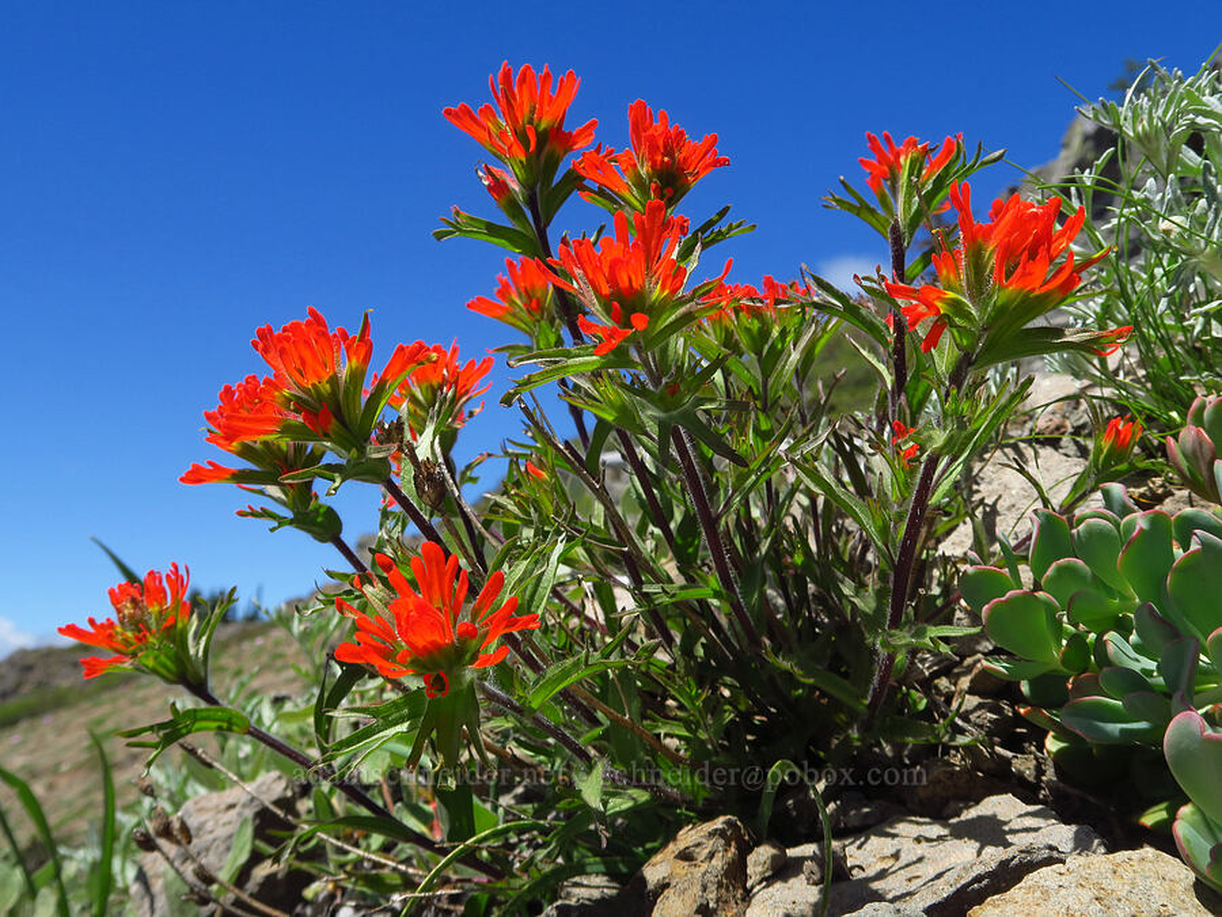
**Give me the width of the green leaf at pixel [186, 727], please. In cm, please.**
Around 0.9 cm

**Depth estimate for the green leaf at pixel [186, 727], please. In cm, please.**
Around 28.3 cm

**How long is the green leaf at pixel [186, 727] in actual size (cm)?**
Around 3.4 cm

